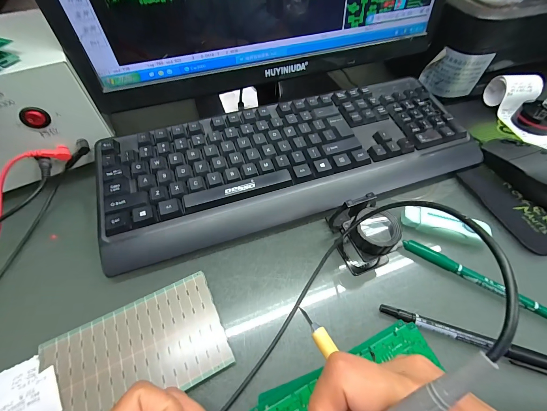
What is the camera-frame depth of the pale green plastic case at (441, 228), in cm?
26.6
